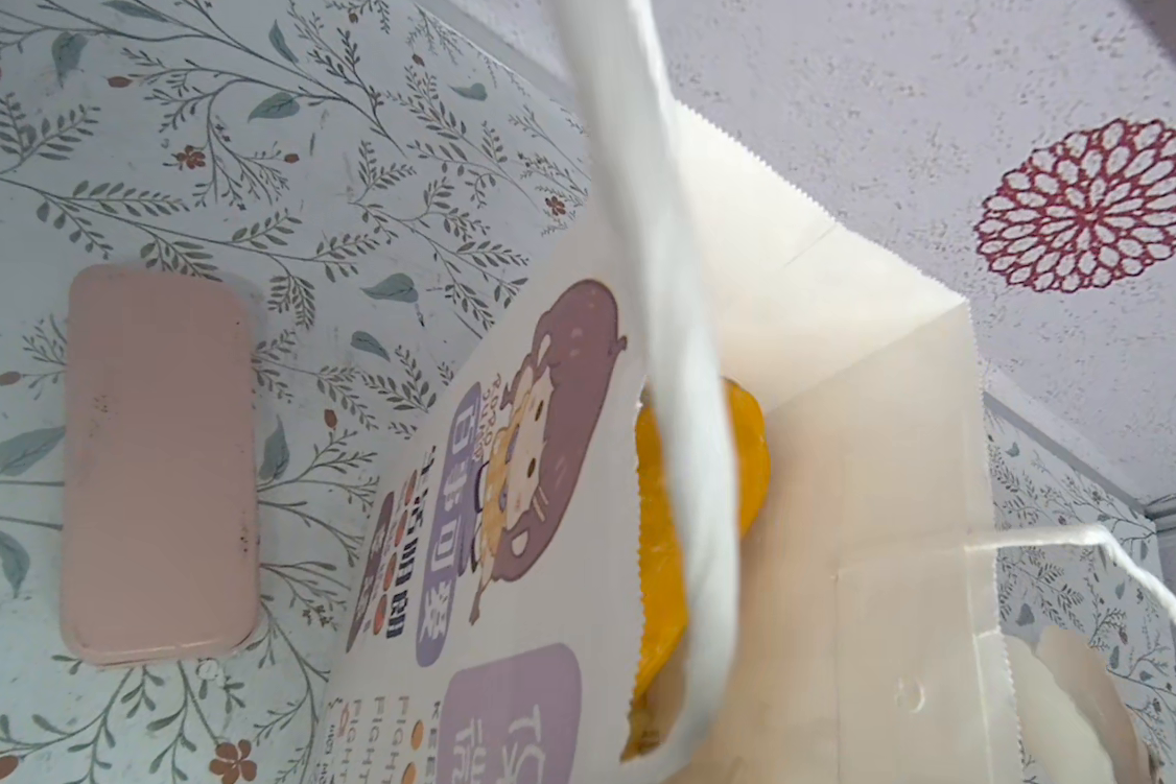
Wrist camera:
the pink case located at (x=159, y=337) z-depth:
31.5 cm
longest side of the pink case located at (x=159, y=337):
16.2 cm
